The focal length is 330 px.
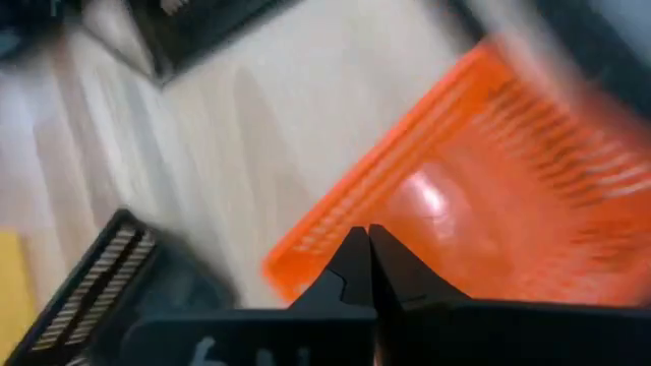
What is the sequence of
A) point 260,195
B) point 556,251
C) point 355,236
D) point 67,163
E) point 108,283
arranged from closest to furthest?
point 355,236
point 556,251
point 260,195
point 108,283
point 67,163

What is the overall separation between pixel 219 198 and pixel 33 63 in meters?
0.31

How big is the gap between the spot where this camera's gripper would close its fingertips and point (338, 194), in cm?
10.1

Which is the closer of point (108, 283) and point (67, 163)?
point (108, 283)

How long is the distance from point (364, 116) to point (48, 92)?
0.35 m

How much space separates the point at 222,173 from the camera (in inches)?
9.20

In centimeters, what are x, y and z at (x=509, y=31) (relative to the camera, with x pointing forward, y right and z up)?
(22.2, 12.3, 10.5)

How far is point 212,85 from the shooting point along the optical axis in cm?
24.4

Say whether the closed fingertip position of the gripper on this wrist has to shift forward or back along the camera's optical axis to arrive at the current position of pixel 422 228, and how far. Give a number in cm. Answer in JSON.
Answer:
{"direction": "forward", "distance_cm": 8.4}

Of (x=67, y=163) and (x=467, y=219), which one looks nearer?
(x=467, y=219)

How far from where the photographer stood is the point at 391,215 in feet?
0.65

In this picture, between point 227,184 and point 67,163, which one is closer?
point 227,184

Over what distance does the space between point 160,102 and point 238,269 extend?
185 mm

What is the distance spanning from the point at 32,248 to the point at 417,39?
1.317 ft

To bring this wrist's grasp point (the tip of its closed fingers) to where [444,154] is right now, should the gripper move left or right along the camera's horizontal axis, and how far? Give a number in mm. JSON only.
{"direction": "right", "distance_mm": 58}

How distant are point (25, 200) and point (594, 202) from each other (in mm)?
480

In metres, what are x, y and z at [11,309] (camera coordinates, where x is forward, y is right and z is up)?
(0.313, -0.309, -0.122)

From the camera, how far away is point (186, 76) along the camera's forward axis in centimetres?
25.1

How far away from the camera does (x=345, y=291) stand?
0.204 ft

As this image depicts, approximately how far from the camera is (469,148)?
19.4cm

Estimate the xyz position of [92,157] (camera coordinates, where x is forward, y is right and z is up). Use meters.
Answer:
(0.316, -0.234, 0.026)

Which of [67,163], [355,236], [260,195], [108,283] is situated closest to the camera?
[355,236]

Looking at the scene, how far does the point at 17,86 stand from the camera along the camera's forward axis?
1.155 feet

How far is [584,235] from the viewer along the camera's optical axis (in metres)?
0.17

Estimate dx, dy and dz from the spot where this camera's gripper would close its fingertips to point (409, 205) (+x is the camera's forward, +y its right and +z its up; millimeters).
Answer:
(88, 37, 5)

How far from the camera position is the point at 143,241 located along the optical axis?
277 mm

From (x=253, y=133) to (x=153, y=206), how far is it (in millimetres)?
133
